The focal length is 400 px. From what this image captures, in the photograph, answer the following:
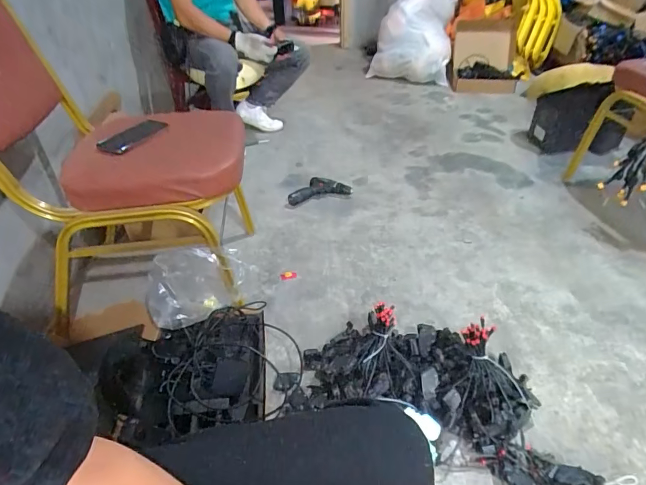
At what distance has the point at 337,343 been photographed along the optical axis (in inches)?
39.72

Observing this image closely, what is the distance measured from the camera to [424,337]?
101.4 cm

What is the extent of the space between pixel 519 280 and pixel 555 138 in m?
1.089

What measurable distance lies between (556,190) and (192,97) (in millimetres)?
1587

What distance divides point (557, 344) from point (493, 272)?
0.965 feet

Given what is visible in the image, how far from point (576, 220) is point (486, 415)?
98.4 centimetres

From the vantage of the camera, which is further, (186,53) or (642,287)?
(186,53)

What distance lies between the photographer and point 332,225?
1.460 metres

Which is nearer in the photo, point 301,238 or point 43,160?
point 43,160

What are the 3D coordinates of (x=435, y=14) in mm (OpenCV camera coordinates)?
(664, -1338, 2377)

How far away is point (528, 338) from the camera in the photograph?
1072 mm

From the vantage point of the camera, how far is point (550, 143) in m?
2.000

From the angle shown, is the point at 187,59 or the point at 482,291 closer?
the point at 482,291

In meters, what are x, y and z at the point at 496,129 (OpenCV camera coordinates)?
(0.918, -0.597, 2.138)

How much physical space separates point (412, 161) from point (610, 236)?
88.2cm

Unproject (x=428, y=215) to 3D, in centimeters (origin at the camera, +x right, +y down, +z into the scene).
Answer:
(40.4, -10.4, 155.5)

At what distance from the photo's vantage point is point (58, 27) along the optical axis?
117.9cm

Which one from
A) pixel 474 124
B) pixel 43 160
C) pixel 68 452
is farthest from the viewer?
pixel 474 124

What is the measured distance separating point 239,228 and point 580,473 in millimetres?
1196

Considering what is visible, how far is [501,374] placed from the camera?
888 mm

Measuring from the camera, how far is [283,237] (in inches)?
57.97

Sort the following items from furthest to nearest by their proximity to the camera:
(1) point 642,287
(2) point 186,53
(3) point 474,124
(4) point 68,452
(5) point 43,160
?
(3) point 474,124 → (2) point 186,53 → (1) point 642,287 → (5) point 43,160 → (4) point 68,452

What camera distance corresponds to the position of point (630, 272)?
1.275 metres
